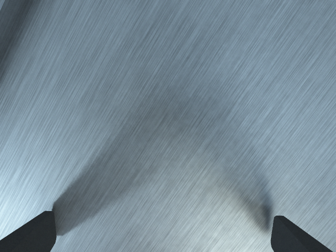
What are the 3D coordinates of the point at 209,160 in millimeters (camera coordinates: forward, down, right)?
(86, 13, 16)

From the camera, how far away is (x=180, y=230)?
3.62 inches

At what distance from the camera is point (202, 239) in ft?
0.305

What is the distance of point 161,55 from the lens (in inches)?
3.06

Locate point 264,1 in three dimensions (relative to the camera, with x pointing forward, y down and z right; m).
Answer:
(0.075, -0.041, 0.032)

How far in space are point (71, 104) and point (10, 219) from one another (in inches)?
2.10

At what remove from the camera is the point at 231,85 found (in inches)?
3.16

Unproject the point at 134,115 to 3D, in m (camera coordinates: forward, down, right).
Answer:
(0.082, -0.004, -0.012)

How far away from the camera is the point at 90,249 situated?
0.304 ft

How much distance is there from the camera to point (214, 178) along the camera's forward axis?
8.7cm

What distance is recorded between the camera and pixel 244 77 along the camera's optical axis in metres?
0.080

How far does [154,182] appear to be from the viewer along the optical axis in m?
0.087

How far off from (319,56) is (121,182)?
8.5 centimetres

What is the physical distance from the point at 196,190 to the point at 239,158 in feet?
0.068

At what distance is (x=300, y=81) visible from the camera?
8.1 centimetres
